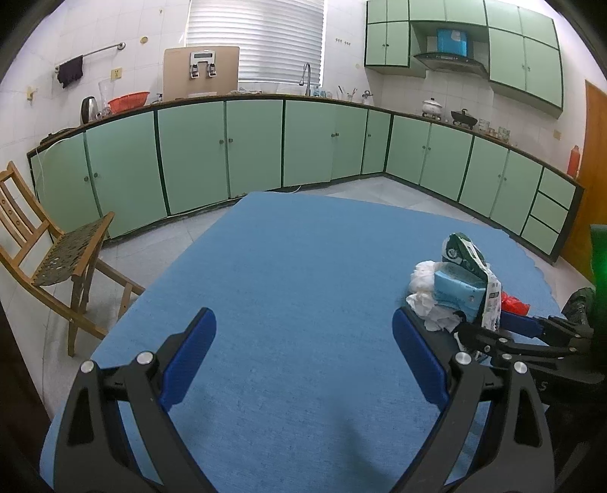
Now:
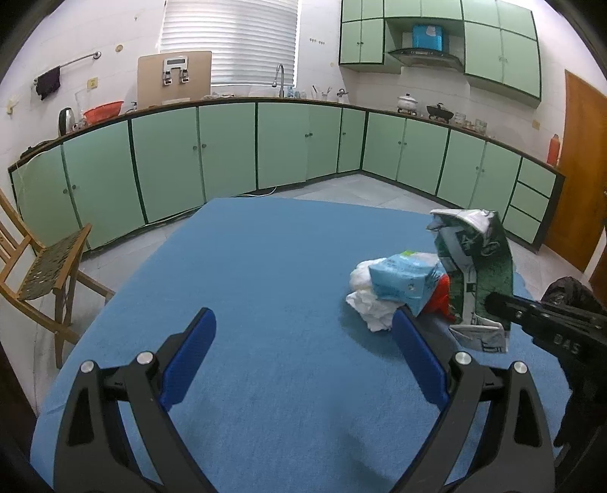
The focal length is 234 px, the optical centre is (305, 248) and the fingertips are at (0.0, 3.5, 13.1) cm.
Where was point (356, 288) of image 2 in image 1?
[416, 290]
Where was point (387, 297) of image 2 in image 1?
[446, 304]
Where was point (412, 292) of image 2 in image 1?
[472, 303]
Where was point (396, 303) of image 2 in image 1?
[451, 310]
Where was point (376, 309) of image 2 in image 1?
[434, 313]
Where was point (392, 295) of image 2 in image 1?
[451, 303]
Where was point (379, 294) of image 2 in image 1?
[439, 300]
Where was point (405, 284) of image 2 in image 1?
[467, 295]
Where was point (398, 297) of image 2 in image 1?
[457, 306]
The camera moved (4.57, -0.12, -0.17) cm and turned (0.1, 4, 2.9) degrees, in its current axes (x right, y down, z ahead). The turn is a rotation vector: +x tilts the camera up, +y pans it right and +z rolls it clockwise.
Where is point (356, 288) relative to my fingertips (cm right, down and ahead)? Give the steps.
In image 1: (416, 290)
Lens distortion: too large to triangulate
Estimated depth ≈ 21.1 cm
Right of the camera = (x - centre x) × depth / focal length = (356 - 305) × 21.1 / 234 = 4.6 cm
Down from the camera = (y - centre y) × depth / focal length = (288 - 248) × 21.1 / 234 = 3.6 cm
Offset = (right, down, depth) - fingertips = (4.6, 3.6, 21.1) - (0.0, 3.5, 13.1) = (4.6, 0.1, 8.0) cm
Would the fingertips close on that exact spot? no
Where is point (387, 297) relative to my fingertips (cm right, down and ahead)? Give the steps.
In image 1: (446, 304)
Lens distortion: too large to triangulate
Estimated depth ≈ 18.3 cm
Right of the camera ≈ 6.8 cm
Down from the camera ≈ 4.1 cm
Offset = (right, down, depth) - fingertips = (6.8, 4.1, 18.3) - (0.0, 3.5, 13.1) = (6.8, 0.6, 5.2) cm
Would the fingertips close on that exact spot? no
